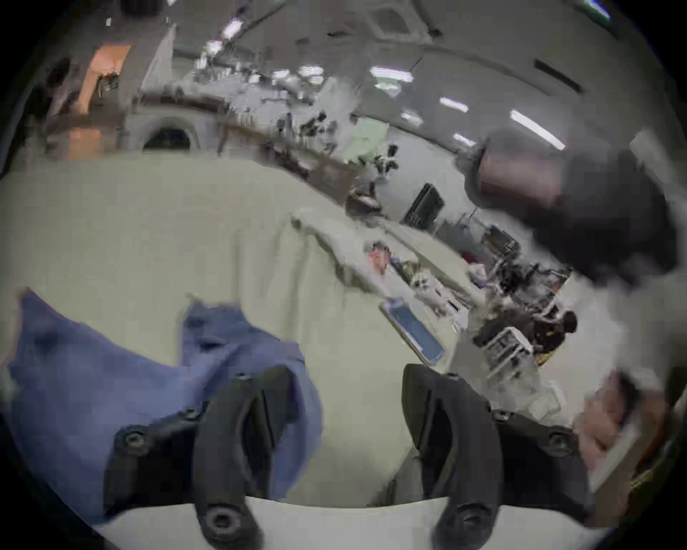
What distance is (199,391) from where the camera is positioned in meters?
0.114

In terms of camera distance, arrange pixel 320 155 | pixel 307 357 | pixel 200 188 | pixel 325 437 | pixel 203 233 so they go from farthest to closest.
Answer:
pixel 320 155, pixel 200 188, pixel 203 233, pixel 307 357, pixel 325 437

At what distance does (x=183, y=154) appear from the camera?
0.593 metres

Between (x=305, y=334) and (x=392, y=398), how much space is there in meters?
0.147

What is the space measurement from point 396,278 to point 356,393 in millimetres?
314

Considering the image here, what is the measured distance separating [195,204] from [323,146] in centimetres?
446.7

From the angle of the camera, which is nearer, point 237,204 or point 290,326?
point 290,326

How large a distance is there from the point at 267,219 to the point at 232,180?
0.912 ft

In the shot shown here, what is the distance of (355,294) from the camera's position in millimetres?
391

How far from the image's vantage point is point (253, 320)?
0.237 meters

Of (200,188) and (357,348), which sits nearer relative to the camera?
(357,348)

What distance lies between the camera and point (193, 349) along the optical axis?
0.539ft

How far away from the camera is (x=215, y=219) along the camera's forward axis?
13.96 inches

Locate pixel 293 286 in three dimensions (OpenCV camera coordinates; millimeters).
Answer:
(-81, 18, 320)

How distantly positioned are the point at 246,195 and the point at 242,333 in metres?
0.472

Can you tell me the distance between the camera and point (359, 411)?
20.6 centimetres

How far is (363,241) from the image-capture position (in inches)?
21.36

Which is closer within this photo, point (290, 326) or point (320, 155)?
point (290, 326)

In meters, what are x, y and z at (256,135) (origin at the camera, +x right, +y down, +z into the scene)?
(-0.657, -1.043, 1.201)

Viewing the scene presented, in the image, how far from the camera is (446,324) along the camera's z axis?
0.456 m

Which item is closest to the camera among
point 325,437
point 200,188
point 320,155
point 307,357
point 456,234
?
point 325,437

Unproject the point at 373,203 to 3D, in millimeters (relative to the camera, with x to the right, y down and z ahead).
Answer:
(591, -1458, 3918)

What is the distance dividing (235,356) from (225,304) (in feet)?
0.366
